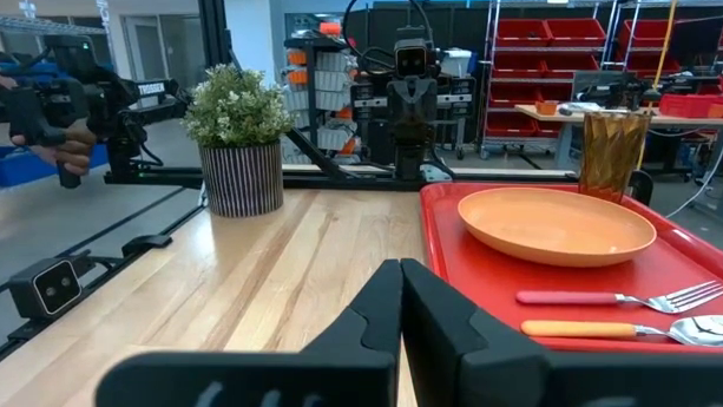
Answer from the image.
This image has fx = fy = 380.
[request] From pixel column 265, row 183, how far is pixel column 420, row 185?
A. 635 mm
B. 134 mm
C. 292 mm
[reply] C. 292 mm
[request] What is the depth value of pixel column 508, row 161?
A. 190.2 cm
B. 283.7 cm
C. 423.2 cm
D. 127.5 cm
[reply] C. 423.2 cm
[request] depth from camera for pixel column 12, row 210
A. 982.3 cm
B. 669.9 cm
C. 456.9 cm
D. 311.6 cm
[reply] D. 311.6 cm
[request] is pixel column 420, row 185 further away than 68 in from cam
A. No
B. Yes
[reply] A. No
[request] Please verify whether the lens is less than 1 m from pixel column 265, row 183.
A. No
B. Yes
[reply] B. Yes
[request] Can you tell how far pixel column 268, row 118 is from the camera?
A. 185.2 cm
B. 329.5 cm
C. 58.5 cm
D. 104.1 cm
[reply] C. 58.5 cm
